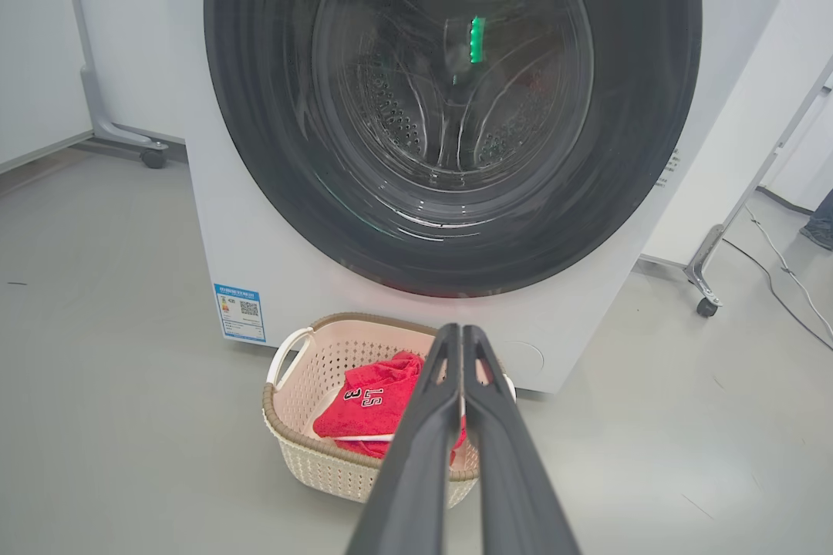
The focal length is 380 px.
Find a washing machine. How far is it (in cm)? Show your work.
Position in the image: (436, 147)
Edges: (195, 196), (669, 196)
Size in pixels = 669 - 195 = 474 px
Actual size ~ 59.8 cm
Depth = focal length * actual size / size in pixels = 380 * 59.8 / 474 = 47.9 cm
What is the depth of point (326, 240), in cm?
47.2
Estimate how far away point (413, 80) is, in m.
0.430
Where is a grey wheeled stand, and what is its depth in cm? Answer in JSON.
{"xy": [106, 132], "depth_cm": 97.1}
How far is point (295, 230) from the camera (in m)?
0.492
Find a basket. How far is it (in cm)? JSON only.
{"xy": [350, 340], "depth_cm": 54.4}
